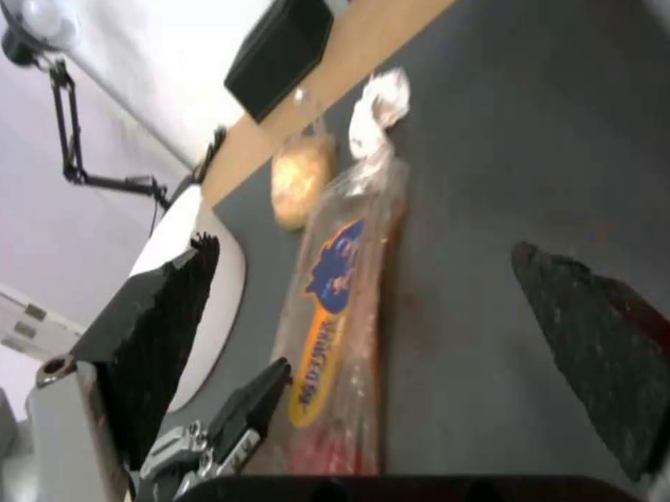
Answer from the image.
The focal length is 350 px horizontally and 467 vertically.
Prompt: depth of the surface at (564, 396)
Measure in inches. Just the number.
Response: 6.5

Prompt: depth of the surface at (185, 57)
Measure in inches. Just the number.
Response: 33.3

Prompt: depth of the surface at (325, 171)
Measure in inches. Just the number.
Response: 15.5

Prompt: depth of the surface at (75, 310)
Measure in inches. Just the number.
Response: 40.9

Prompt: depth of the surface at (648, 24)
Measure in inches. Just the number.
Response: 8.4

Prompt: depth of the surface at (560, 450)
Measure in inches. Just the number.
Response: 6.2

